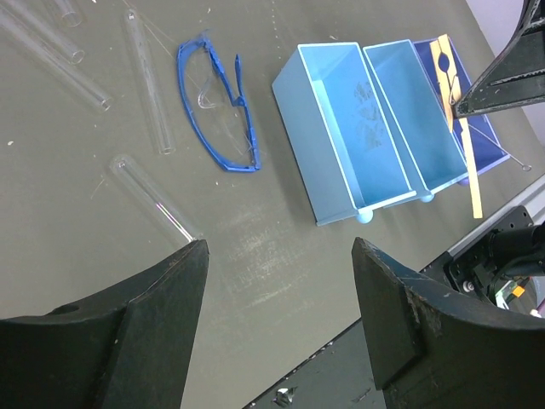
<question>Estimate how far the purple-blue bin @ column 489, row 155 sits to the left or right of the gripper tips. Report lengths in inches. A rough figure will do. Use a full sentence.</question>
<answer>The left-right offset of the purple-blue bin with respect to the end effector is 10 in right.</answer>
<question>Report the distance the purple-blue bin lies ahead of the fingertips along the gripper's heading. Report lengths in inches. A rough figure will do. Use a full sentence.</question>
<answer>The forward distance from the fingertips along the gripper's pointing direction to the purple-blue bin is 9 in.</answer>
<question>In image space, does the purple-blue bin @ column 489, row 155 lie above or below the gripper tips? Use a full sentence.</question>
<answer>The purple-blue bin @ column 489, row 155 appears above the gripper tips in the shot.</answer>
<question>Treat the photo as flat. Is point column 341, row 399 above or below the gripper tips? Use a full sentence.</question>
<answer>Point column 341, row 399 appears below the gripper tips in the photo.</answer>
